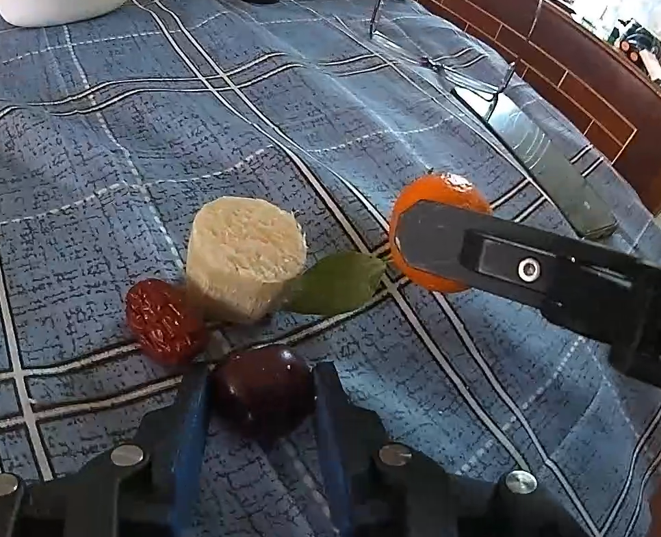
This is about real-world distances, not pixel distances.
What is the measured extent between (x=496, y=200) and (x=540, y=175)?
6.5 cm

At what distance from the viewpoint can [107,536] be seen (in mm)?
51

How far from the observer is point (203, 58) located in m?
0.239

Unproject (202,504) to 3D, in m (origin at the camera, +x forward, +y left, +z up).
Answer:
(0.101, 0.033, -0.067)

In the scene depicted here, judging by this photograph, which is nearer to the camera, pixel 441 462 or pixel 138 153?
pixel 441 462

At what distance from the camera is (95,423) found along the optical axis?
103 millimetres

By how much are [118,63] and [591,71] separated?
0.955m

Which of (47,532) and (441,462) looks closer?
(47,532)

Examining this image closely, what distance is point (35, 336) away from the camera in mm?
111

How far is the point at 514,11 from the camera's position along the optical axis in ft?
2.685

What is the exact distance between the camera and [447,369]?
15.5cm

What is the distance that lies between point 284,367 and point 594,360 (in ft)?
0.546

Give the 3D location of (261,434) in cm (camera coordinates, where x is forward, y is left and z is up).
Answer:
(11.2, 1.8, -4.7)

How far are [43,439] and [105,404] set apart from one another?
0.023 meters

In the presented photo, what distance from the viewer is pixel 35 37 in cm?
20.6

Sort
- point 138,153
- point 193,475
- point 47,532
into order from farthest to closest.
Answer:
point 138,153, point 193,475, point 47,532

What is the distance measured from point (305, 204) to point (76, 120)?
0.405 feet

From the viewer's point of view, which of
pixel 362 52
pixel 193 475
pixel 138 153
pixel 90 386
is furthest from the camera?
pixel 362 52

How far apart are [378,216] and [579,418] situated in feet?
0.432

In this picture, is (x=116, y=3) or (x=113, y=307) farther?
(x=116, y=3)

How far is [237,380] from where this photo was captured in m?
0.109

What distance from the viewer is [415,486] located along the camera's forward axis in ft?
0.233

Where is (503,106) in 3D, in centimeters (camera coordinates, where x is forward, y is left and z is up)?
(33.1, -15.8, 14.0)
